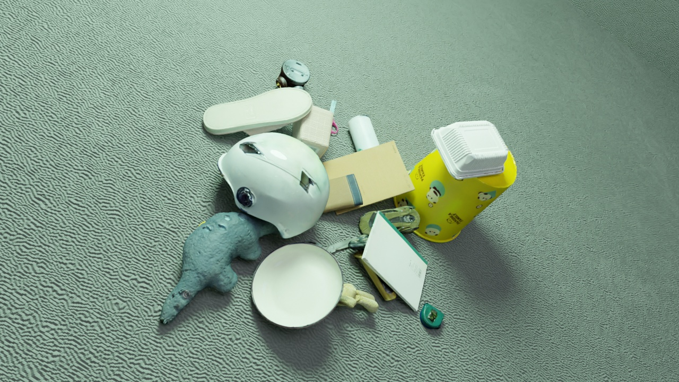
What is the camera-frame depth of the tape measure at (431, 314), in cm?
116.2
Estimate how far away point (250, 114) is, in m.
1.180
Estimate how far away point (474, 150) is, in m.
1.084
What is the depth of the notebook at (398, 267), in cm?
116.3
